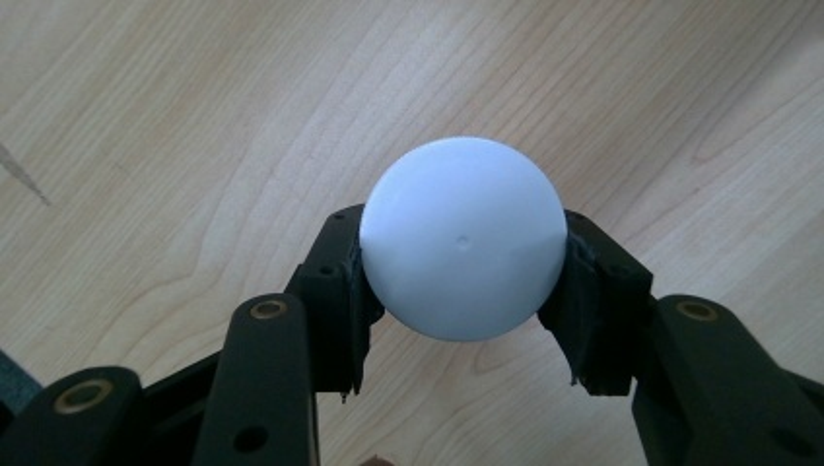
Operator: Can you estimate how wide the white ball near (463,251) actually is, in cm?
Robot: The width across the white ball near (463,251) works out to 4.4 cm.
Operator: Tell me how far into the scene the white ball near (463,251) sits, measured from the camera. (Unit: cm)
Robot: The depth of the white ball near (463,251) is 8.7 cm.
